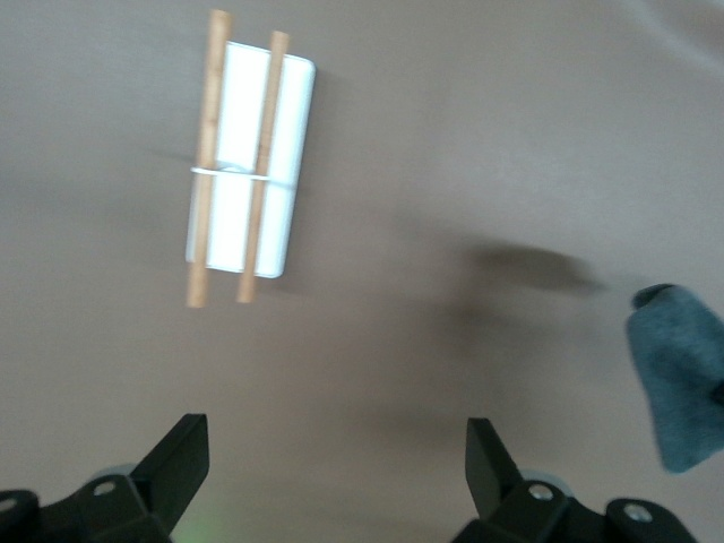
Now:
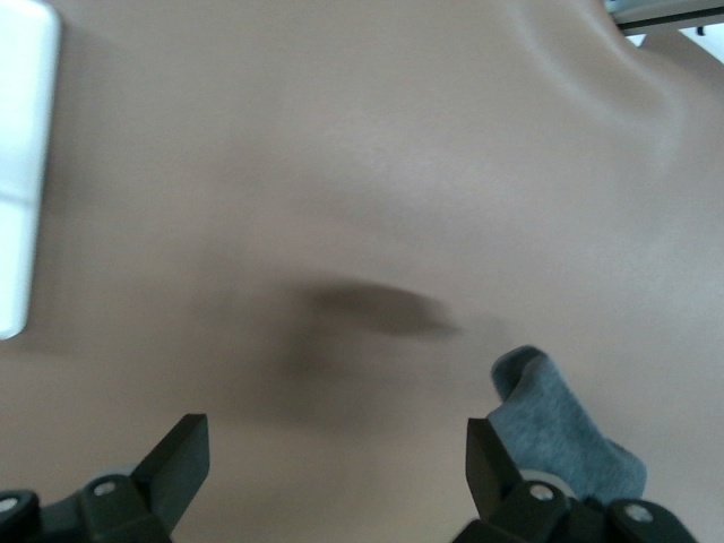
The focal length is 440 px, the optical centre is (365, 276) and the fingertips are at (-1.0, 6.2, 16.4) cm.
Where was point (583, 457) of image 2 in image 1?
[718, 351]
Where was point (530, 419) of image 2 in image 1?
[665, 319]
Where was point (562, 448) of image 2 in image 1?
[698, 342]
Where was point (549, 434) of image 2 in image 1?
[684, 330]
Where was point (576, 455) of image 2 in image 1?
[712, 348]
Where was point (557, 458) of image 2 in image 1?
[692, 348]
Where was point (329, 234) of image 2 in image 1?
[487, 202]
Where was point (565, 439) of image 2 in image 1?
[700, 337]
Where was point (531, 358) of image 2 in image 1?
[666, 287]
